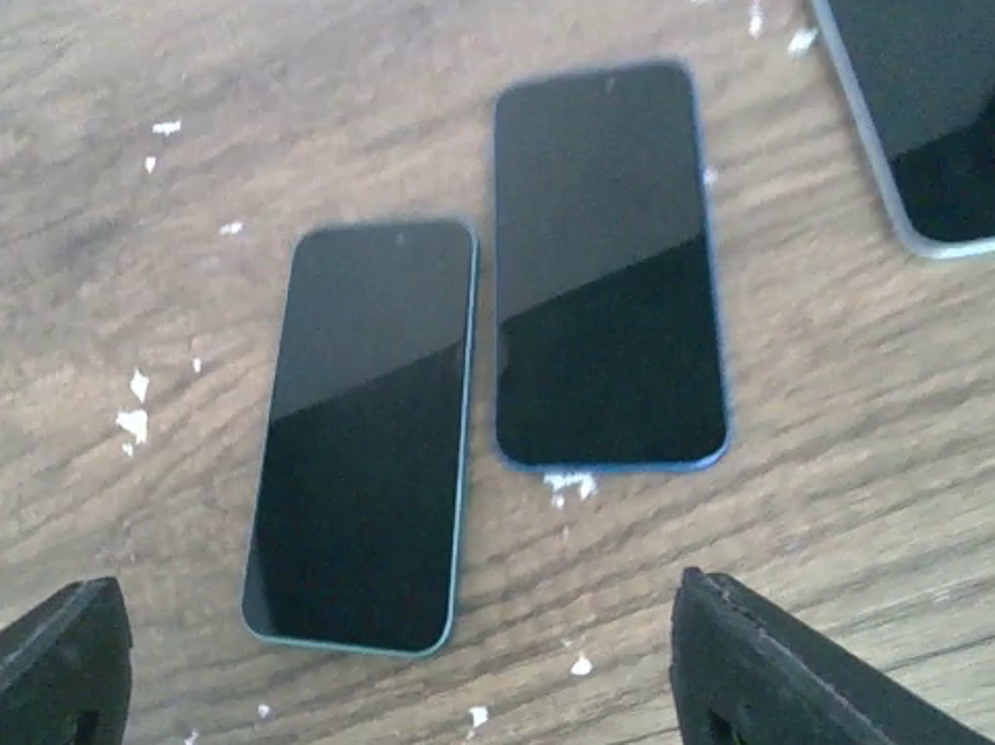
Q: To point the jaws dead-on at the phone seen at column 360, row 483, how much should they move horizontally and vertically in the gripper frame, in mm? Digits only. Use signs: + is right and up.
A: -12, -85
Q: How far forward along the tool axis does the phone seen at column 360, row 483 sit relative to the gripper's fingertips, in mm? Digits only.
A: 147
